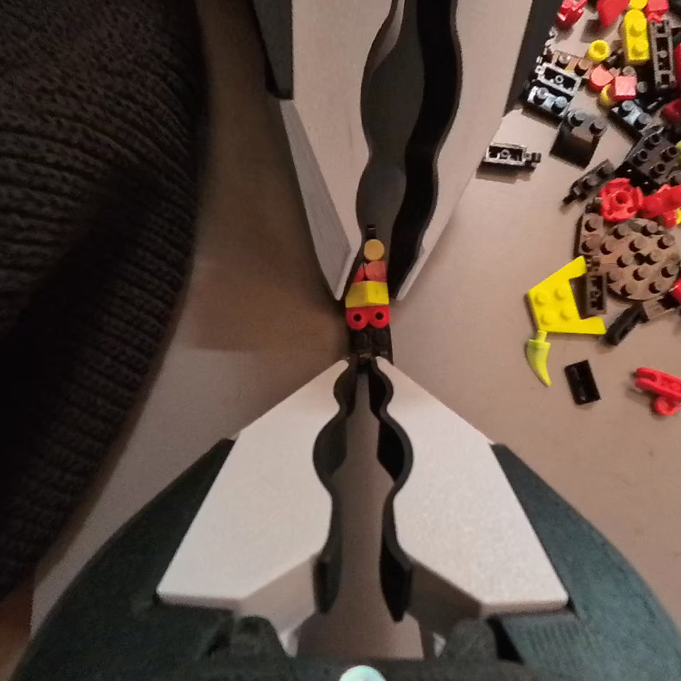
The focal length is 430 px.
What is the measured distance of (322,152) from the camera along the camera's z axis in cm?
12.2

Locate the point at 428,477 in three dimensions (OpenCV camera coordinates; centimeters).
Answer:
(1.8, 2.8, 8.2)

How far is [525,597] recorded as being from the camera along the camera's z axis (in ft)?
0.19

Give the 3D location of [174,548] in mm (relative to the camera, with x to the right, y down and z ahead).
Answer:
(-27, 35, 69)

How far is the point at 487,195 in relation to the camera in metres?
0.18

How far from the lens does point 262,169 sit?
180 millimetres

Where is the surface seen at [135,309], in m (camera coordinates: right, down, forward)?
(-0.069, -0.009, 0.152)

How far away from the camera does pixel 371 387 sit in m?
0.13

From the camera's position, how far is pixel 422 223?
0.14m

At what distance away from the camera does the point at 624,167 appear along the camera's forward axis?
0.17 m

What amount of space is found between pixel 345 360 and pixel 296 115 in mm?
64

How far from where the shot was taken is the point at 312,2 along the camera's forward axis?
0.349ft

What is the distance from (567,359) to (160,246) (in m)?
0.15

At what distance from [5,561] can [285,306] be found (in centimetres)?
12.7

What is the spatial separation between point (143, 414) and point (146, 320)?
0.04m

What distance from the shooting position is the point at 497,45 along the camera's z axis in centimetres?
12.6
